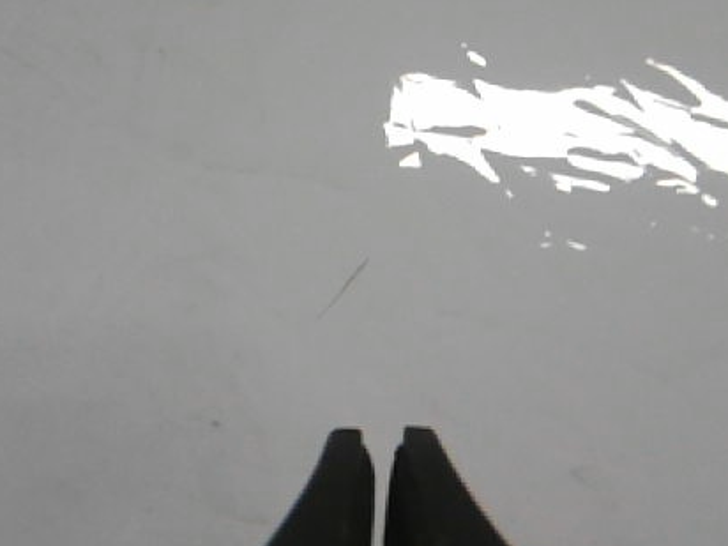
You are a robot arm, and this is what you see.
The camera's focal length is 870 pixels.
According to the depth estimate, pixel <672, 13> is 21.8 cm from the camera.
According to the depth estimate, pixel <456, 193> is 20.1 cm from the camera.
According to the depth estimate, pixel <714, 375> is 19.7 cm from the camera.
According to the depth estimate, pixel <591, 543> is 18.5 cm from the camera.
